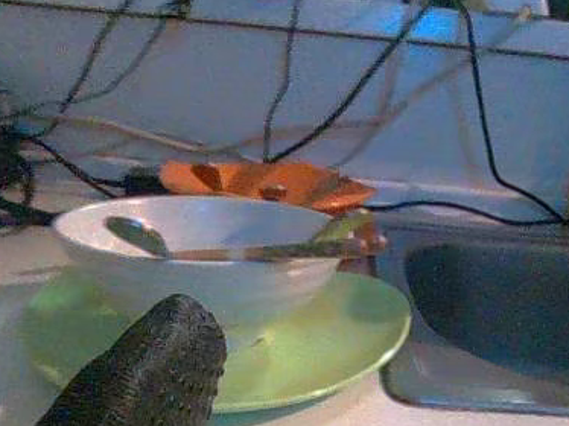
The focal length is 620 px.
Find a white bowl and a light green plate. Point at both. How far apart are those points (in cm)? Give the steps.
White bowl: pixel (244, 292), depth ≈ 29.5 cm
Light green plate: pixel (352, 327), depth ≈ 38.4 cm
Difference in the image plane ≈ 5.5 cm
Depth difference = 38.4 - 29.5 = 8.9 cm
Distance = sqrt(difference in the image plane^2 + depth difference^2) = sqrt(5.5^2 + 8.9^2) = 10.5 cm
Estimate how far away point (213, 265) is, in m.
0.278
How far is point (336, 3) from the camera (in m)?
0.655
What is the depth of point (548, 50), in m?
0.673
